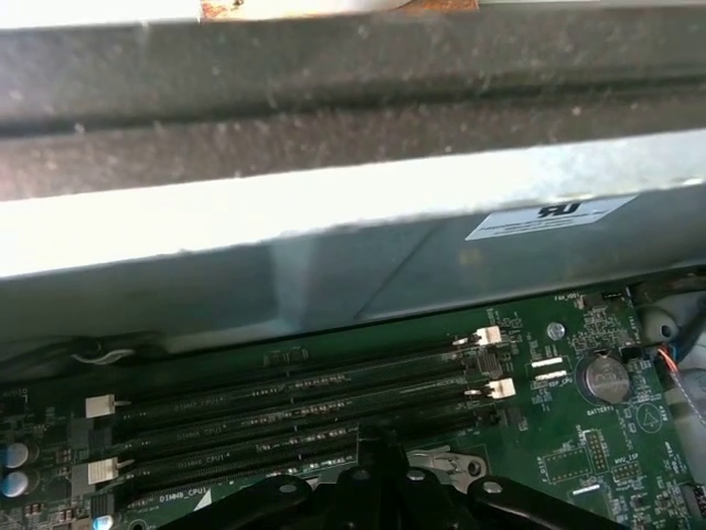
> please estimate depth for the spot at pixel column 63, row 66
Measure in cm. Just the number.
3.1
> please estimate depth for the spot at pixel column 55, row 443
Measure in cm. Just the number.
15.5
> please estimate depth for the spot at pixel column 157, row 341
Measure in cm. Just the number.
15.7
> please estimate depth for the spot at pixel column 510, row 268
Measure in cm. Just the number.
13.1
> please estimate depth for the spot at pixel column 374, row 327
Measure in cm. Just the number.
17.9
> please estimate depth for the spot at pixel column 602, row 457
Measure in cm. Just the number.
18.2
